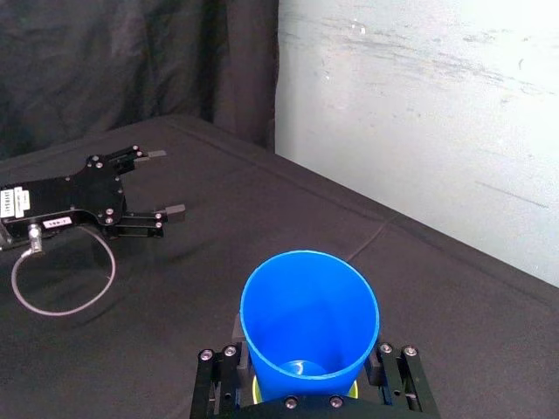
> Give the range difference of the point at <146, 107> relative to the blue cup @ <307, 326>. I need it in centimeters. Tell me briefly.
58.6cm farther.
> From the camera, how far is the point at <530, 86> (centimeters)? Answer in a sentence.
Its depth is about 54.3cm.
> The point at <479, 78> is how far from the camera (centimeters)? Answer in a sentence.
Its depth is about 59.0cm.
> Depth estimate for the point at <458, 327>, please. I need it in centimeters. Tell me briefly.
Depth: 35.0cm.
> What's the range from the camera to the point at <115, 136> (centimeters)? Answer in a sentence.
I'd say 71.4cm.
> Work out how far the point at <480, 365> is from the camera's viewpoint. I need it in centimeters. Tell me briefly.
31.8cm, roughly.
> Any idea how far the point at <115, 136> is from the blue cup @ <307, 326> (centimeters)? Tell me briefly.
approx 67.8cm
